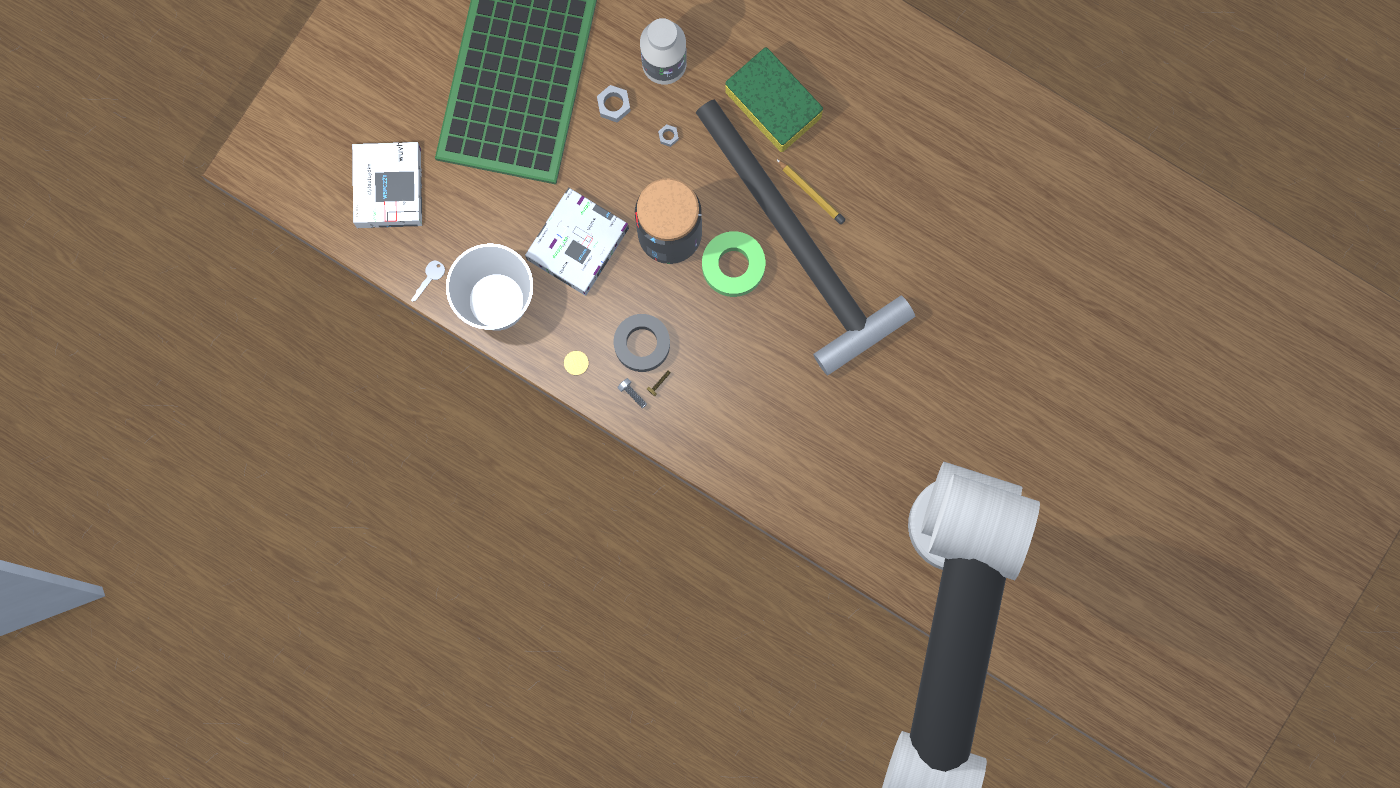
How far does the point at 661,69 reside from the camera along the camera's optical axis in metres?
2.573

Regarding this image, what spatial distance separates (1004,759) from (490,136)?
1.276 m

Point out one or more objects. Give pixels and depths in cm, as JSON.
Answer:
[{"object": "key", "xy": [431, 275], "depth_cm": 260.1}, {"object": "coin", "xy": [576, 363], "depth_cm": 258.8}]

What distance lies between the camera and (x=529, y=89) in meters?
2.614

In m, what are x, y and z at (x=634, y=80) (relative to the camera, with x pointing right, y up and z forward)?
(-0.069, 0.332, 2.633)

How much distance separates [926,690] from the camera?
2.190 metres

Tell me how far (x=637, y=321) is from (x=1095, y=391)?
48.1 cm

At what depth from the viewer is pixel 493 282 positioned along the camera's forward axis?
102.31 inches

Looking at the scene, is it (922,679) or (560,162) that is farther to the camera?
(560,162)

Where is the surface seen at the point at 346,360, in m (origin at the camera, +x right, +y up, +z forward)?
(-0.496, 0.047, 3.485)

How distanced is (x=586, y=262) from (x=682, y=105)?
202 millimetres

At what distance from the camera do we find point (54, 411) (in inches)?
136.88

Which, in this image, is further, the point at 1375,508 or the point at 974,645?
the point at 1375,508

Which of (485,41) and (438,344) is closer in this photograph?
(485,41)

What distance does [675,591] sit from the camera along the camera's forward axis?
343.6 cm

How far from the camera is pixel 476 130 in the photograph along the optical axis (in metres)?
2.609

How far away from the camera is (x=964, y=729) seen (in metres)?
2.187

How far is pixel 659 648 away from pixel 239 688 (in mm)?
580
